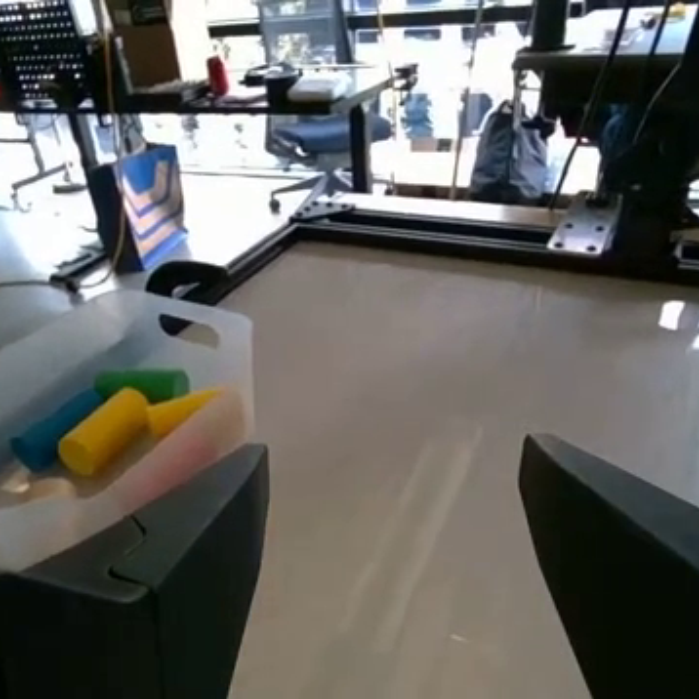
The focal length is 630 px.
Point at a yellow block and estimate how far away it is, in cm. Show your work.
Pixel: (96, 442)
Opposite edges: (69, 465), (143, 399)
Apparent size = √((143 - 69)² + (465 - 399)²) = 99 px
True size ≈ 6.1 cm
Distance from the camera = focal length · true size / apparent size = 630 · 6.1 / 99 = 38.8 cm
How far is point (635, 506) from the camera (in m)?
0.07
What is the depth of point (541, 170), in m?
2.96
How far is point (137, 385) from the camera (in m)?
0.43
